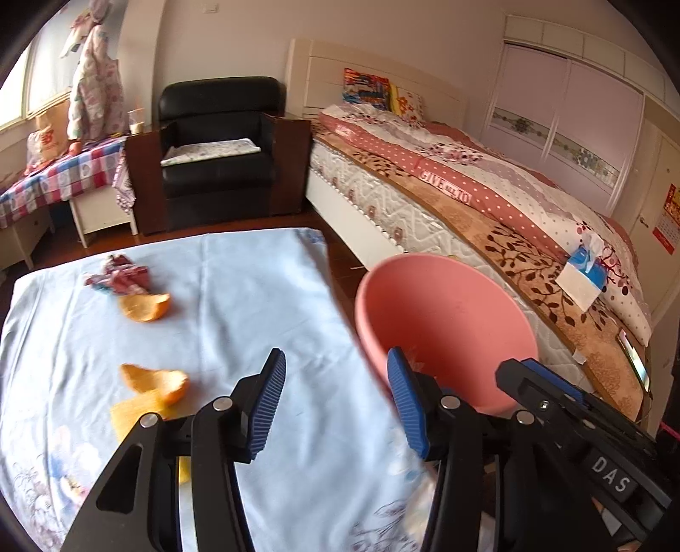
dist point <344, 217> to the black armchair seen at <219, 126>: 1.012 metres
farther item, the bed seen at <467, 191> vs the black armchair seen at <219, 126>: The black armchair
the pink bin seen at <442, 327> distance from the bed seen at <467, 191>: 0.403 metres
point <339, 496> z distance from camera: 0.146 metres
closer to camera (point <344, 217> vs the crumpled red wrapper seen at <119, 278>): The crumpled red wrapper seen at <119, 278>
